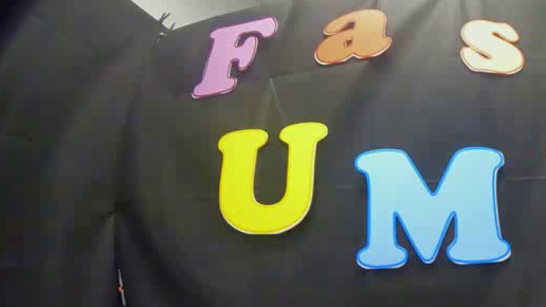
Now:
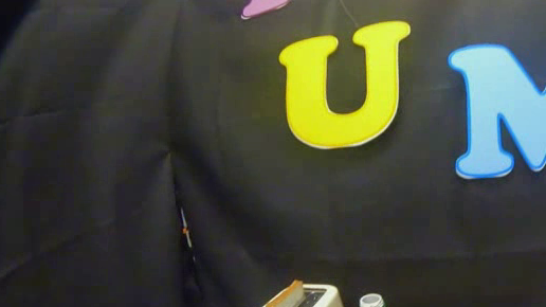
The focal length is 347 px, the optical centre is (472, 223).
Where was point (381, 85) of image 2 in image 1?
[299, 181]
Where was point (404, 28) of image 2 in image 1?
[323, 129]
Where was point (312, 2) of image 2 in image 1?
[252, 92]
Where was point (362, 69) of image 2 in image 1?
[284, 165]
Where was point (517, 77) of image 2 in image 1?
[413, 179]
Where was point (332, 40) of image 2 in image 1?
[263, 135]
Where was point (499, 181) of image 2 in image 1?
[395, 272]
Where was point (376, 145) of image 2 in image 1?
[291, 234]
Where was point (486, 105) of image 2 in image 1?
[384, 205]
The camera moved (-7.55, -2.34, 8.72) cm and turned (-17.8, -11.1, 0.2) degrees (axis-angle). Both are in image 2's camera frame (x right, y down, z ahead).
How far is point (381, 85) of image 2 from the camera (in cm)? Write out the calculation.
In image 1: (299, 181)
Lens distortion: too large to triangulate
Depth ≈ 63.1 cm
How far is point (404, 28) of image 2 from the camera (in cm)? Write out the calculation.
In image 1: (323, 129)
Lens distortion: too large to triangulate
Depth ≈ 59.4 cm
